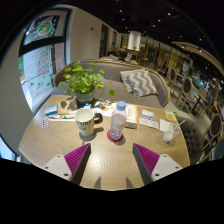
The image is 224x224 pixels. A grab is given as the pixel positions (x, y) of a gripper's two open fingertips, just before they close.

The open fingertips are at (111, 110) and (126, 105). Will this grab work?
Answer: Yes

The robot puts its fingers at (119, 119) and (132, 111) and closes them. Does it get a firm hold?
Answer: No

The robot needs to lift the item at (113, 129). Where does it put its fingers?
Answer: [[112, 109], [127, 113]]

